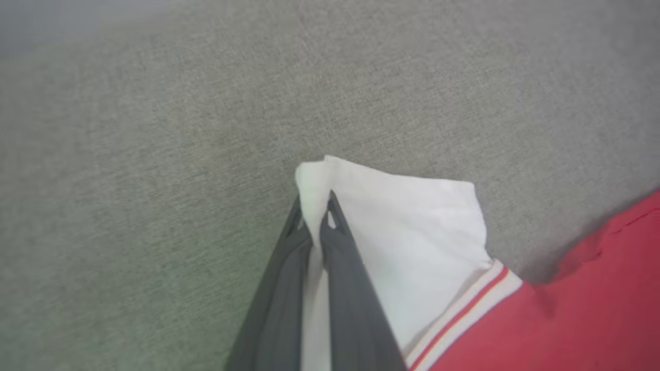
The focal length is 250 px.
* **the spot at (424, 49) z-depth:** 0.162 metres
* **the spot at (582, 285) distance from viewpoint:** 0.143 metres
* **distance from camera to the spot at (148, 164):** 0.130 metres
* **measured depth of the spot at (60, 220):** 0.121 metres
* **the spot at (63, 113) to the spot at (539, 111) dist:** 0.289 metres
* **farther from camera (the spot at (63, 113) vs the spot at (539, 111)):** the spot at (539, 111)
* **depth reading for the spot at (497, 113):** 0.161 metres
